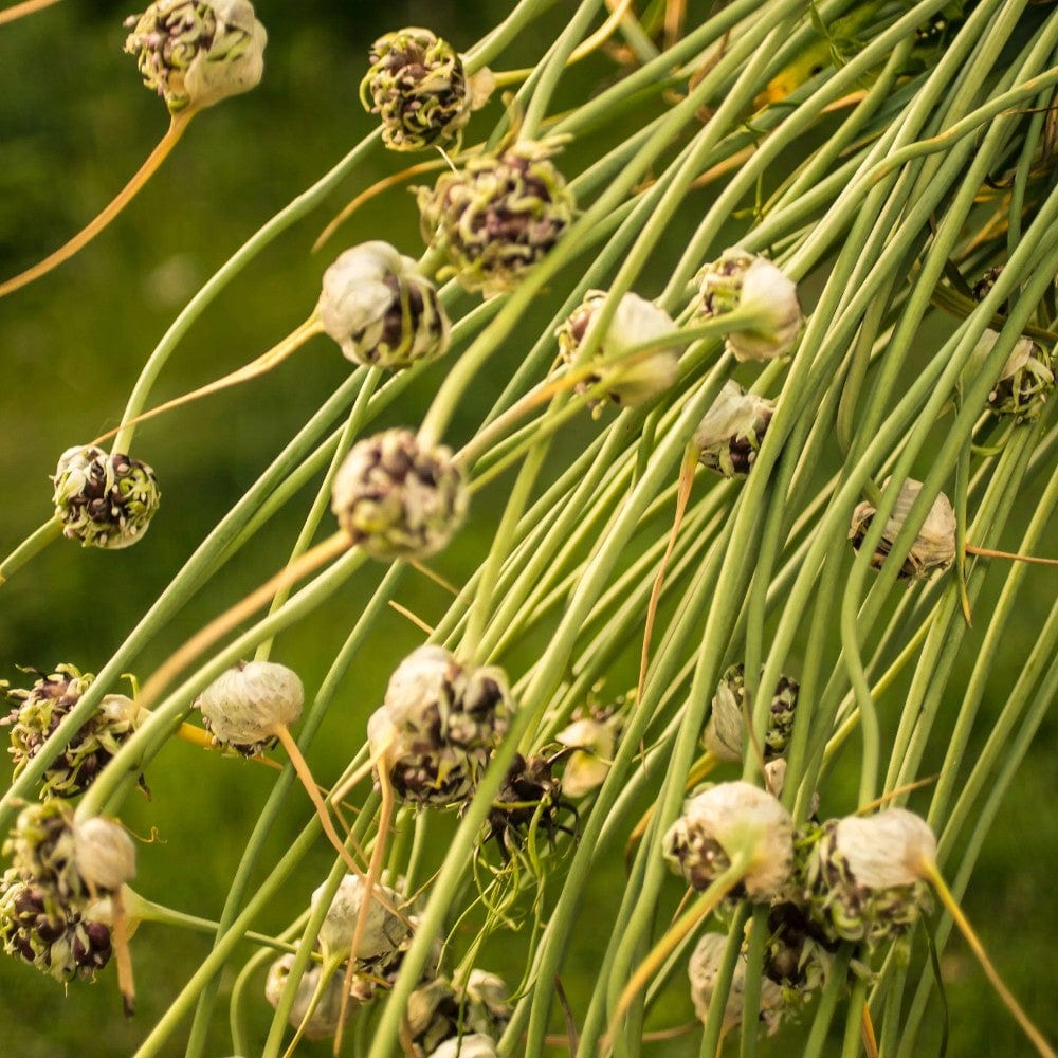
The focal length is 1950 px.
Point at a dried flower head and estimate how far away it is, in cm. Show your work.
Pixel: (496, 215)
Edges: (448, 255), (555, 168)
Size in pixels = sqrt((555 - 448)**2 + (255 - 168)**2) = 138 px
Physical size ~ 3.6 cm
Distance = focal length * physical size / size in pixels = 1950 * 3.6 / 138 = 50.9 cm
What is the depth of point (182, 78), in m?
0.640
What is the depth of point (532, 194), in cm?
50.3
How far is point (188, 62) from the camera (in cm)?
63.5
